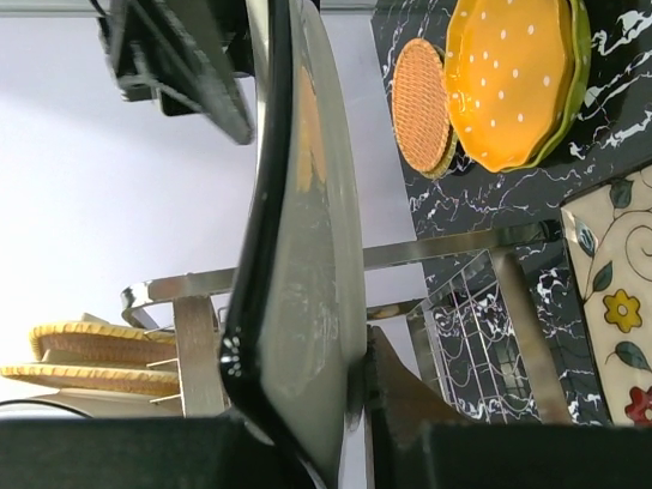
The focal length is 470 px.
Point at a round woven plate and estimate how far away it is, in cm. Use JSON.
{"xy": [420, 114], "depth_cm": 68.6}
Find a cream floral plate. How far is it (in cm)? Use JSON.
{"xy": [651, 237], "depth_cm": 33.2}
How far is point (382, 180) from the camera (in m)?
0.833
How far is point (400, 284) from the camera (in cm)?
80.4
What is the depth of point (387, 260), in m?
0.433
